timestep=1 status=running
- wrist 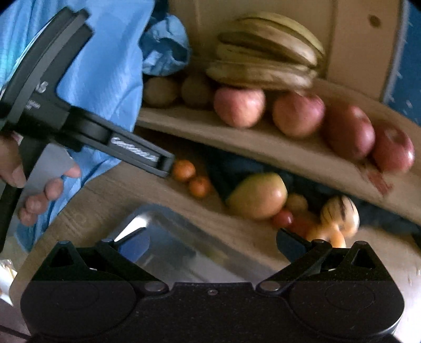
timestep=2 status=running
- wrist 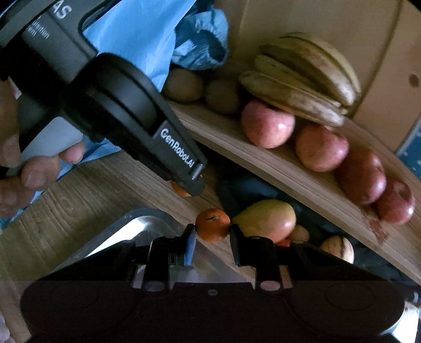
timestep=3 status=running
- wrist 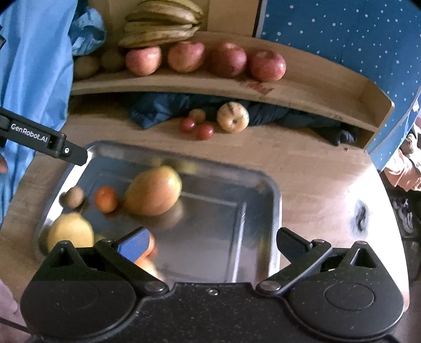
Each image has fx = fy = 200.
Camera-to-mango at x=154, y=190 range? The distance between the lens and the mango at x=154, y=190 is 20.2 cm.
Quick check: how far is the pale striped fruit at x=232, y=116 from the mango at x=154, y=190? distance from the pale striped fruit at x=232, y=116 to the mango at x=154, y=190 is roughly 17.4 cm
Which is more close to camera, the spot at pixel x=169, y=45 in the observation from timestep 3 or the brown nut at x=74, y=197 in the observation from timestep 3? Between the spot at pixel x=169, y=45 in the observation from timestep 3 and the brown nut at x=74, y=197 in the observation from timestep 3, the one closer to the camera is the brown nut at x=74, y=197 in the observation from timestep 3.
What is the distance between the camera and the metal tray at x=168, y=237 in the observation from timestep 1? The distance from the camera to the metal tray at x=168, y=237 in the observation from timestep 1 is 22.4 cm.
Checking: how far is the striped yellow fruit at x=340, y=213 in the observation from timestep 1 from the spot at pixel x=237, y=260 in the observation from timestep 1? In the real scene, the striped yellow fruit at x=340, y=213 in the observation from timestep 1 and the spot at pixel x=237, y=260 in the observation from timestep 1 are separated by 12.8 cm, point to point.
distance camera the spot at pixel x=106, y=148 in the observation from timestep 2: Along the camera's viewing axis, the spot at pixel x=106, y=148 in the observation from timestep 2 is 25.8 cm out.
